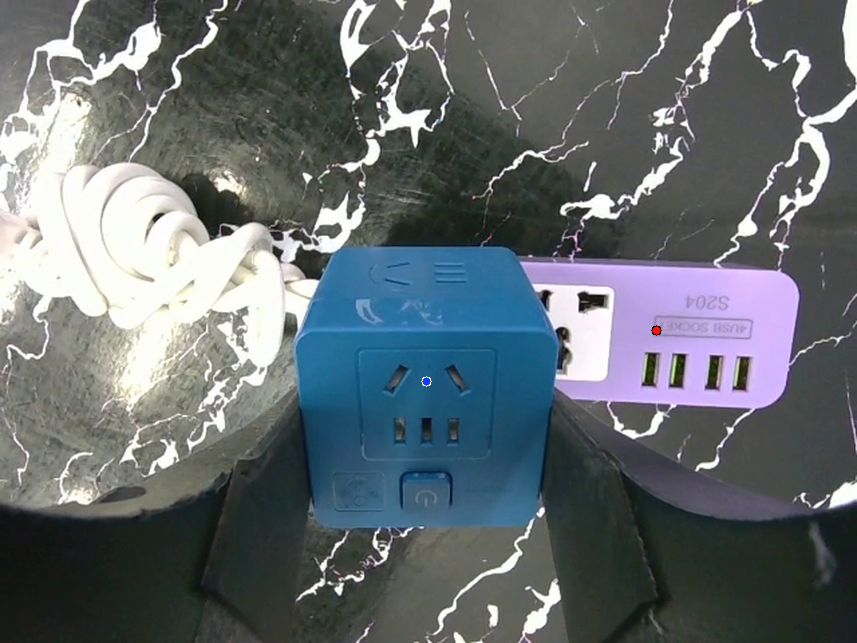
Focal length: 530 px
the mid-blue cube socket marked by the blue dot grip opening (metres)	0.06
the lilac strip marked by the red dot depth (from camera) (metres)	0.18
